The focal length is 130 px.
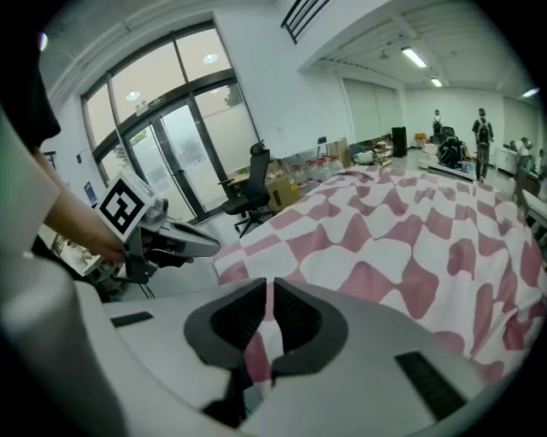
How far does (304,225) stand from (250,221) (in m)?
1.47

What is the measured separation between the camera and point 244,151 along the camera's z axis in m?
2.44

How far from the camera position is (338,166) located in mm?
1915

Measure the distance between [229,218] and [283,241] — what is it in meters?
2.25

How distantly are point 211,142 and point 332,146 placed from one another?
2.46 meters

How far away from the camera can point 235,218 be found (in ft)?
7.47

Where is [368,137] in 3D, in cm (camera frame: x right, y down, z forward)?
(292.3, -234.4, 299.7)

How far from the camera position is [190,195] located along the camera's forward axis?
2398 millimetres

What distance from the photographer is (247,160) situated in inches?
100.26

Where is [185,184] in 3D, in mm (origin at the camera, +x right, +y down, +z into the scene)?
(-1747, -616, 2276)

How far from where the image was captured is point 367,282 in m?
0.14

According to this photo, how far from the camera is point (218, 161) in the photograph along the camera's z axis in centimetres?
233.6

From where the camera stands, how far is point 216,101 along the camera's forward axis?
1.89 m

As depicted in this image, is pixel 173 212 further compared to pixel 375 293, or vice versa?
pixel 173 212

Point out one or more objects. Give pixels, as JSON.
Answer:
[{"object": "cloth", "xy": [410, 239]}]

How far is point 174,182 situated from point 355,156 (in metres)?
3.94

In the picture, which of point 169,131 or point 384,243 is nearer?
point 384,243

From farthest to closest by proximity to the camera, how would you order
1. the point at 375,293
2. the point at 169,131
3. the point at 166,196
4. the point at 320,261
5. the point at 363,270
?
1. the point at 166,196
2. the point at 169,131
3. the point at 320,261
4. the point at 363,270
5. the point at 375,293
